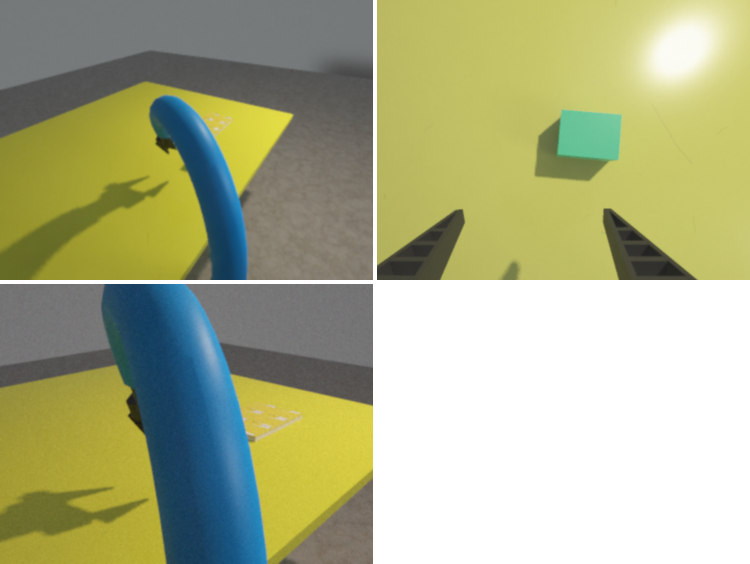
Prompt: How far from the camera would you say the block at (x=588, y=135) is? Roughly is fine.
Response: Roughly 19 centimeters.

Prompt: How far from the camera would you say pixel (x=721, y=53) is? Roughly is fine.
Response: Roughly 24 centimeters.

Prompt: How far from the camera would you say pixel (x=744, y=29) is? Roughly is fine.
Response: Roughly 24 centimeters.

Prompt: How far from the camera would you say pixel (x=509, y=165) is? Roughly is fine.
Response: Roughly 22 centimeters.

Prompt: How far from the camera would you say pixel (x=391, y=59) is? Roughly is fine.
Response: Roughly 22 centimeters.

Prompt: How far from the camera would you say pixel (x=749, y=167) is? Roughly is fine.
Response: Roughly 23 centimeters.

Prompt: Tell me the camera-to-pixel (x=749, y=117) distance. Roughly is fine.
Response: Roughly 23 centimeters.

